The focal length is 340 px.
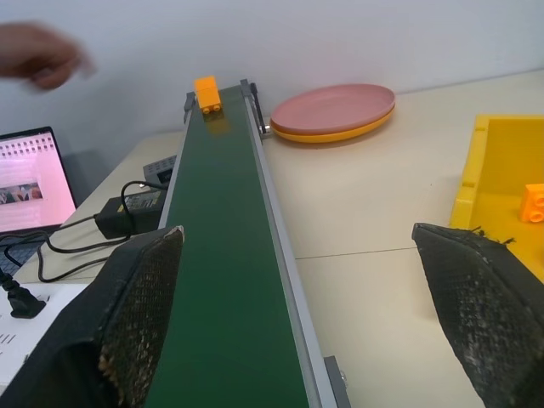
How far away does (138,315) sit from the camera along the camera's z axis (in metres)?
0.069

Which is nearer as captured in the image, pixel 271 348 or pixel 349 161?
pixel 271 348

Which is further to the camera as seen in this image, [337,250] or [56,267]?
[56,267]

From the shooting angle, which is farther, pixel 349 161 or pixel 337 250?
pixel 349 161

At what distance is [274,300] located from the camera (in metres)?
0.197

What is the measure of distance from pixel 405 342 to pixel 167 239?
8.15 inches

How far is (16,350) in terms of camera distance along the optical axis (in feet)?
0.939

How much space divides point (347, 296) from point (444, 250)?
0.207 m

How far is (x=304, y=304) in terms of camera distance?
18.5 centimetres

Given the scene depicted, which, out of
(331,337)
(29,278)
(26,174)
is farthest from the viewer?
(26,174)

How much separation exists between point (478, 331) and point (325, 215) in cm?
30.7

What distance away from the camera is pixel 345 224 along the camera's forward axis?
35.7 cm

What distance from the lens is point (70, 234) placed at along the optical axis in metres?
0.459

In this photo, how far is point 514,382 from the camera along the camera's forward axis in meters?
0.063

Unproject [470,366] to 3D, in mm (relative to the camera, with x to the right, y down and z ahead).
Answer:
(46, 37, 76)

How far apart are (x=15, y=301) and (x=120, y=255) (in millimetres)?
324

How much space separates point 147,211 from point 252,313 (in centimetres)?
25.9

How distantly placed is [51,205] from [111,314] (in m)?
0.846

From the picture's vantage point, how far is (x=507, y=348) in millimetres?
64

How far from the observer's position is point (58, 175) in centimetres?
74.5

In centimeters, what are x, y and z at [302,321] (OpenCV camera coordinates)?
(1.6, 6.1, 17.6)

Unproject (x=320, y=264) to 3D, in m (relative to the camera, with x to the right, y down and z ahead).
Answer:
(0.046, 0.056, 0.318)

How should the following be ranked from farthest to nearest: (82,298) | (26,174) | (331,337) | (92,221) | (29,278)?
(26,174) > (92,221) > (29,278) > (331,337) > (82,298)
